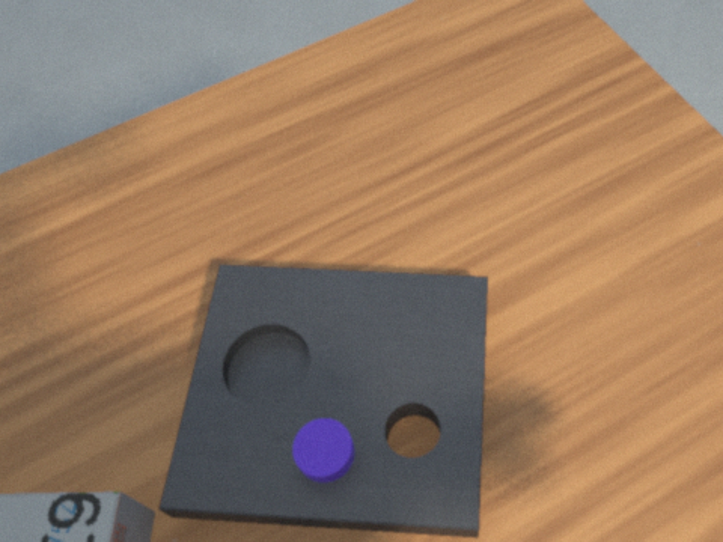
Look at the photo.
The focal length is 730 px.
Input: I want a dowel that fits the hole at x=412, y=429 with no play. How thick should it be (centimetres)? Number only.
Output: 1.6
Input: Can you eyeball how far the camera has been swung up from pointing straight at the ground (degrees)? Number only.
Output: 31
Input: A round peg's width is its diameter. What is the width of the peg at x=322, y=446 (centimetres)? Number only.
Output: 1.6
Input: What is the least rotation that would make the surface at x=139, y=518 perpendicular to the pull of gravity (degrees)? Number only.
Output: 90
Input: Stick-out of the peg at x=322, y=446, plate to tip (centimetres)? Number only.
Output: 0.6
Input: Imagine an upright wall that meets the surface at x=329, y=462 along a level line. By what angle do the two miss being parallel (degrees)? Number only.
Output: 89
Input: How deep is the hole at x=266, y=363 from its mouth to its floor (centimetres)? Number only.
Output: 0.6
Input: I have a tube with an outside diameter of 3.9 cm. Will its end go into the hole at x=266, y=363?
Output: No
